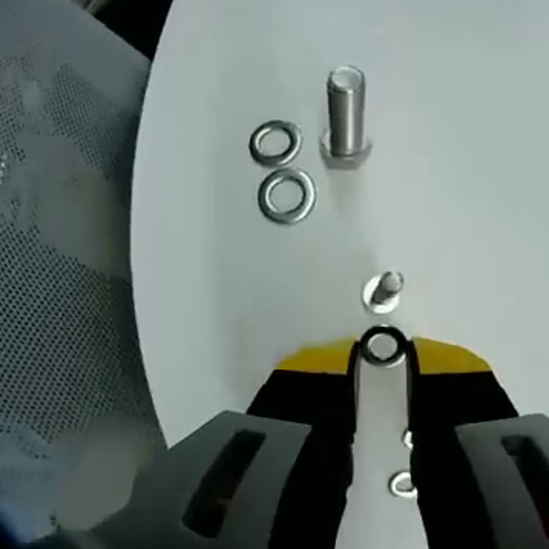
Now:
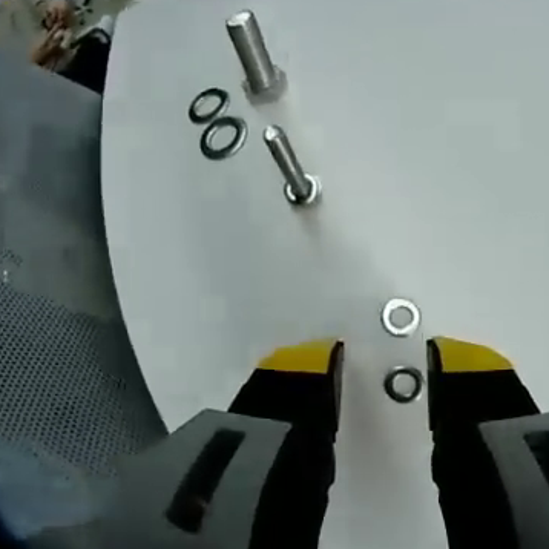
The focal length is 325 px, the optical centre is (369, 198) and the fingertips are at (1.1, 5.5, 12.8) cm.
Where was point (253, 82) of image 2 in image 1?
[336, 143]
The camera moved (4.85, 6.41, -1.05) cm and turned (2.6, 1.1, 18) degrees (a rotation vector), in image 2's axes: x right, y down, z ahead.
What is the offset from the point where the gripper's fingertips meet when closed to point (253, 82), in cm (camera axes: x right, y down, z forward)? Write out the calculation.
In image 1: (336, 143)
Lens distortion: too large to triangulate
Depth by eye ≈ 20.8 cm
Right of the camera ≈ -8.2 cm
Down from the camera ≈ -8.2 cm
From the fingertips = (right, down, depth) − fingertips = (-8.2, -8.2, 20.8) − (1.1, 5.5, 12.8) = (-9.3, -13.7, 8.0) cm
If I closed now, would that point be between the fingertips? no
